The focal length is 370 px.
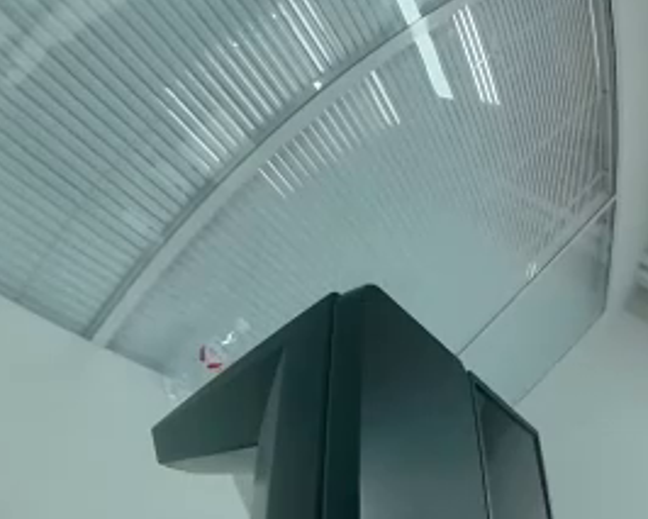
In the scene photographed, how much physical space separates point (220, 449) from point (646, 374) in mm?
2880

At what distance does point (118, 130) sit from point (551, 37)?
1115 mm

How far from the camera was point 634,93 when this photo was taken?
1.168 meters

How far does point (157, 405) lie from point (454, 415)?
0.764m

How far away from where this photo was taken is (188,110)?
2.189ft

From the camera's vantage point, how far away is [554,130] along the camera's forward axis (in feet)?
3.618

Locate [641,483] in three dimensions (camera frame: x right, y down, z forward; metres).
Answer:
(1.929, 1.284, 1.423)

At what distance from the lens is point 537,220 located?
50.17 inches

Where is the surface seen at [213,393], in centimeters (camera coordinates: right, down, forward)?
(-4.1, 4.5, 12.5)

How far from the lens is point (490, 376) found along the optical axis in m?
1.640

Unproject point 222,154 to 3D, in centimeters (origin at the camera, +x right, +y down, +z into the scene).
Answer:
(-19.3, -20.1, 72.8)

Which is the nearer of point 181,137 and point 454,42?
point 181,137

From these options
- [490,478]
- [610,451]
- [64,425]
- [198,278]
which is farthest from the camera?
[610,451]

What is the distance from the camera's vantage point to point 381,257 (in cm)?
100.6

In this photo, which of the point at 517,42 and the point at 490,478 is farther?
the point at 517,42

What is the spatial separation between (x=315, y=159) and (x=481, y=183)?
0.540 meters

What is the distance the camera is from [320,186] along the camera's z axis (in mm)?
843

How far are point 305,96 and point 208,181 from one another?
0.811ft

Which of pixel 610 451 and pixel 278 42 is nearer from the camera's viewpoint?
pixel 278 42

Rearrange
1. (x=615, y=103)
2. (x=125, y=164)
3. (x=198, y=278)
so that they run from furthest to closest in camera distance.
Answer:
(x=615, y=103), (x=198, y=278), (x=125, y=164)

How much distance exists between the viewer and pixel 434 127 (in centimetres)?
90.8

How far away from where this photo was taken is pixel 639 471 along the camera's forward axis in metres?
1.474

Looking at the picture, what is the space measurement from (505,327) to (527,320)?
17.1 cm
